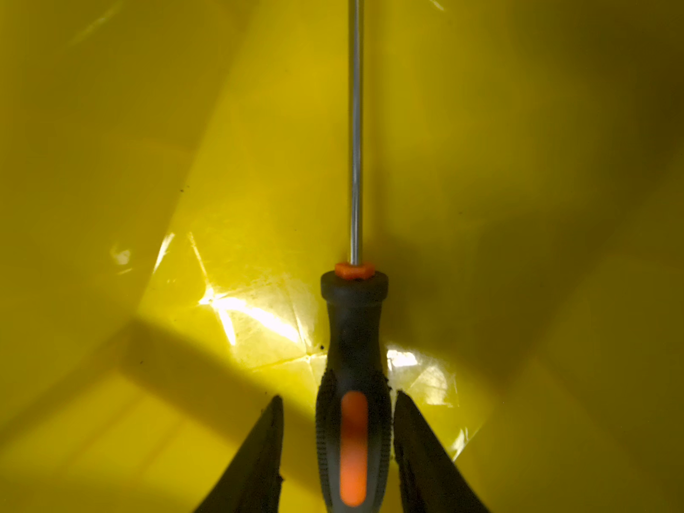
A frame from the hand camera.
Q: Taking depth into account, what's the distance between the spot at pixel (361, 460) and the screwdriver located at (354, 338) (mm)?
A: They're about 39 millimeters apart.
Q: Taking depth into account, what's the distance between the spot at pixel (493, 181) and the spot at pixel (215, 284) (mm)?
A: They're about 121 millimeters apart.
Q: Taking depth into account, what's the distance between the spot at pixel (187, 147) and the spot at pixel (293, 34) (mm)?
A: They're about 55 millimeters apart.
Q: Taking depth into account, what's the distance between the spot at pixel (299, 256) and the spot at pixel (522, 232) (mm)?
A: They're about 89 millimeters apart.
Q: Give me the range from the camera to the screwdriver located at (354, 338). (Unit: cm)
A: Close to 10.2 centimeters.
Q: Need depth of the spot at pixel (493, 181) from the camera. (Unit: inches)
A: I'd say 4.3 inches.
